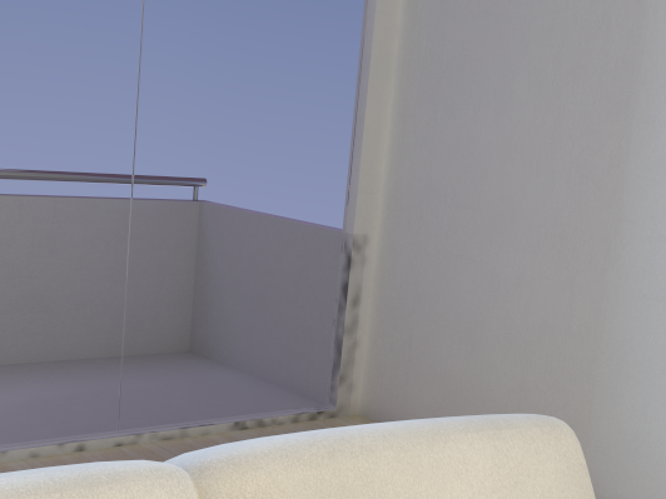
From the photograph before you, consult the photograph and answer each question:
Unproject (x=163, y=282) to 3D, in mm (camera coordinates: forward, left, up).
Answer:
(4011, 612, -119)

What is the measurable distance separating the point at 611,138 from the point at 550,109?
0.93 ft

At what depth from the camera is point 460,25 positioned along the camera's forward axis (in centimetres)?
426

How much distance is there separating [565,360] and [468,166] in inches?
33.0

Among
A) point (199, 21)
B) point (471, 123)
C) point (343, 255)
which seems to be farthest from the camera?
point (343, 255)

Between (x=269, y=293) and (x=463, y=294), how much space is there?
0.75 m

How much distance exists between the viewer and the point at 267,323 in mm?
4346

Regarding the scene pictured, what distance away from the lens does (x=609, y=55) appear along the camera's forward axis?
147 inches

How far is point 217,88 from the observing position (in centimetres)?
404

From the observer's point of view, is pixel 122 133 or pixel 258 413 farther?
pixel 258 413

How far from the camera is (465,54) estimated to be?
4.24 m

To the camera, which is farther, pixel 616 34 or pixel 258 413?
pixel 258 413

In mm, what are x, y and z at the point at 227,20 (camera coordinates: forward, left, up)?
(4027, 377, 812)

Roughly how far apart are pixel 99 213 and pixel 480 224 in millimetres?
1396

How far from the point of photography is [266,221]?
427cm

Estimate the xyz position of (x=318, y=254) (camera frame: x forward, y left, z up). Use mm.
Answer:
(4461, 58, -21)

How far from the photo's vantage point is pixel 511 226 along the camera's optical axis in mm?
4057

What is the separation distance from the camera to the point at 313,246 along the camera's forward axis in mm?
4440

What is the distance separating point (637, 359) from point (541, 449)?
2263mm

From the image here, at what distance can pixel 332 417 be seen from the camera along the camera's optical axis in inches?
181

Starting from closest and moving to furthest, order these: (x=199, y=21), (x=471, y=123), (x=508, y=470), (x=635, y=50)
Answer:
(x=508, y=470) → (x=635, y=50) → (x=199, y=21) → (x=471, y=123)

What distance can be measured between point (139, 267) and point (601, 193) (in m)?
1.62
